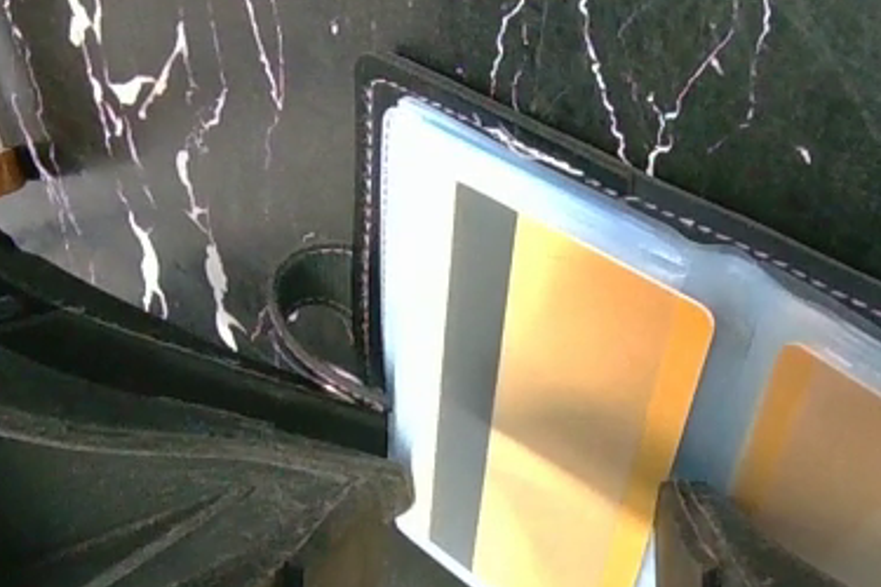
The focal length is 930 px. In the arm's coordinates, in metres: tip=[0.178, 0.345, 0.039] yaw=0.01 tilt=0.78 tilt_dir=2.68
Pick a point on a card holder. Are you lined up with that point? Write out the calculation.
Card holder: at (684, 240)
Spot straight below the gripper: (567, 461)
Error right in the picture ≈ 0.016 m
Error up in the picture ≈ 0.044 m
Picture right, in the arm's axes = (cos(yaw), sin(yaw)) = (cos(0.01), sin(0.01)) = (1.000, 0.010)
Picture up, in the arm's axes = (-sin(yaw), cos(yaw)) = (-0.010, 1.000)
Move = error right * picture right + error up * picture up = 0.016 * (1.000, 0.010) + 0.044 * (-0.010, 1.000) = (0.016, 0.044) m
Goal = tip + move = (0.178, 0.345) + (0.016, 0.044) = (0.194, 0.389) m
Distance to move = sqrt(0.016^2 + 0.044^2) = 0.047 m
Lined up (within 0.02 m)? 0.047 >= 0.02, so no
